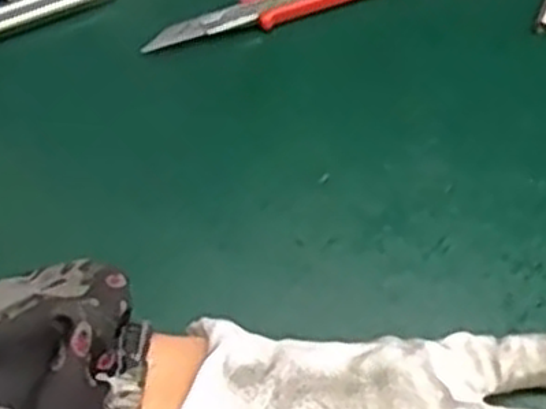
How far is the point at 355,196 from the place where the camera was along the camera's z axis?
34.0 cm

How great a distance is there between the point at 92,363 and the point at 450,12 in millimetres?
228

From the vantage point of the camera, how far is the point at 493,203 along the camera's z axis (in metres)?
0.333

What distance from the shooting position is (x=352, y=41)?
38.3 cm

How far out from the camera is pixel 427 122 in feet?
1.173

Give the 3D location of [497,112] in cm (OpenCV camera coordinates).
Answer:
(8.8, -3.6, 35.5)

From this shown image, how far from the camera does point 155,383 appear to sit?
24.6cm

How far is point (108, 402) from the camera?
0.236 metres

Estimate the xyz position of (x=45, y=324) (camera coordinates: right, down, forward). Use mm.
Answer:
(-56, 30, 229)

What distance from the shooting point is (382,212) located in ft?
1.097

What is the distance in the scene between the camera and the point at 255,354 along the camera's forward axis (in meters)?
0.264

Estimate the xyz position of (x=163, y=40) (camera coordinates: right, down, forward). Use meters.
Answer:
(-0.044, -0.067, 0.386)

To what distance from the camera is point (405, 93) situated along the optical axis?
1.203 feet
